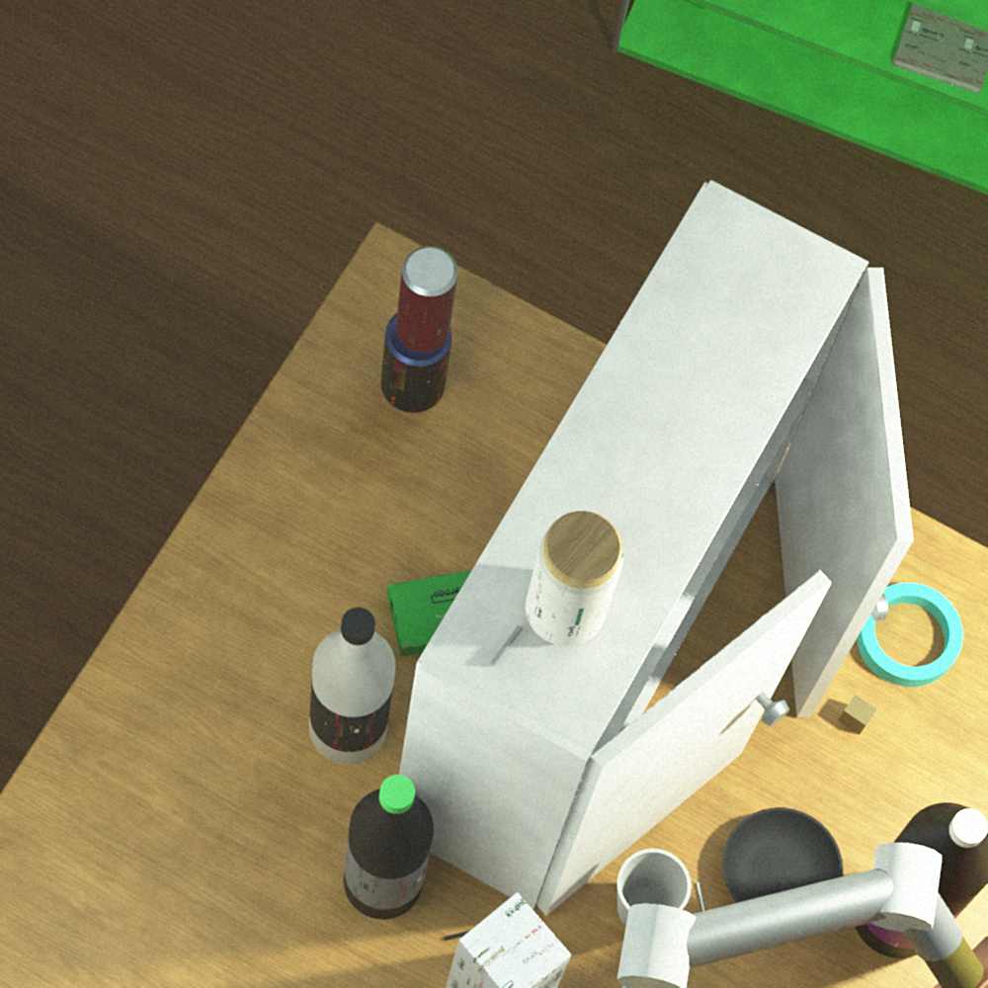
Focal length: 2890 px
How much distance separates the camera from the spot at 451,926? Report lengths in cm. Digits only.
275
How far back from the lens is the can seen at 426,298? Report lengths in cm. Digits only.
273
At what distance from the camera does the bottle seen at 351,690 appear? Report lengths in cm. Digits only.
262
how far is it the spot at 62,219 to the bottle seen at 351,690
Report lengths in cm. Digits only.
137
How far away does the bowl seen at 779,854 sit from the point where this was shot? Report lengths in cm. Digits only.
280
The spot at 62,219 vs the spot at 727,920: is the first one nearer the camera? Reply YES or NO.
NO
